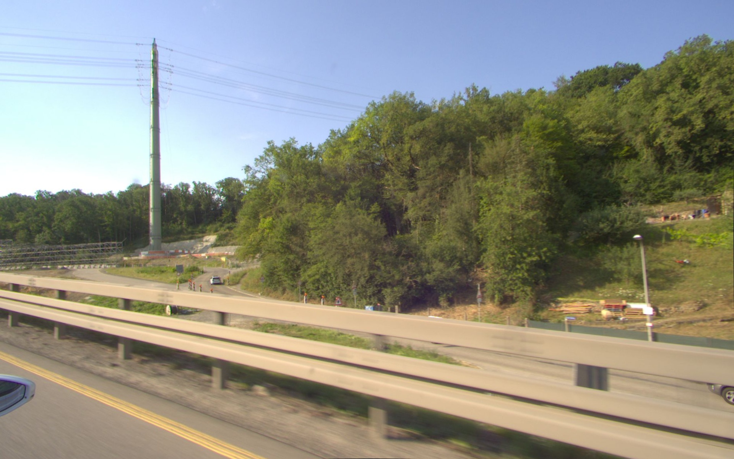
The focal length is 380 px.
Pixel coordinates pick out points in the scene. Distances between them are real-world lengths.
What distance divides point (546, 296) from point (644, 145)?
3080cm

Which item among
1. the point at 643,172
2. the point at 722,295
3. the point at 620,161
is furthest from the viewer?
the point at 620,161

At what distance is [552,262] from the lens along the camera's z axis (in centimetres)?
3873

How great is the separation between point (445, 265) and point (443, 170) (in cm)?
1326

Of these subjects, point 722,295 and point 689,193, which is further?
point 689,193

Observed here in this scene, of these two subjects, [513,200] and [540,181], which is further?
[540,181]

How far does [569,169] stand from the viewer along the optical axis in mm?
51333

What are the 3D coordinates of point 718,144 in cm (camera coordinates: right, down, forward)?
(4518, -1134, 4828)

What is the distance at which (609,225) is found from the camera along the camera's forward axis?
38.4 m

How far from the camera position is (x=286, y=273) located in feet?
167

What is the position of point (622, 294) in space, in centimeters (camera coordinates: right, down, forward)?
(2175, 474, 3193)

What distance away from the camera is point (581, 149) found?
5459cm

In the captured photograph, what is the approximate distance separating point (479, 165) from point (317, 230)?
2085 cm

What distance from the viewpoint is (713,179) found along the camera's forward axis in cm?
4520

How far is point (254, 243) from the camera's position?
6907 centimetres

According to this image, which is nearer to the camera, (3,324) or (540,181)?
(3,324)

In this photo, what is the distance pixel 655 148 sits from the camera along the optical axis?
169 feet

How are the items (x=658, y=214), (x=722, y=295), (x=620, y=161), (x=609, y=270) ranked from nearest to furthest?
(x=722, y=295)
(x=609, y=270)
(x=658, y=214)
(x=620, y=161)

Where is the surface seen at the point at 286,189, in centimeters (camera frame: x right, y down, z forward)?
(-1247, -699, 5792)

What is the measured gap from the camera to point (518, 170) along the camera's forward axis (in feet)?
123

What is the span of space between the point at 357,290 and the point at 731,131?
45.7 m

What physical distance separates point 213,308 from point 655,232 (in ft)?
164

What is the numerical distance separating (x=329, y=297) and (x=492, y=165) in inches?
935
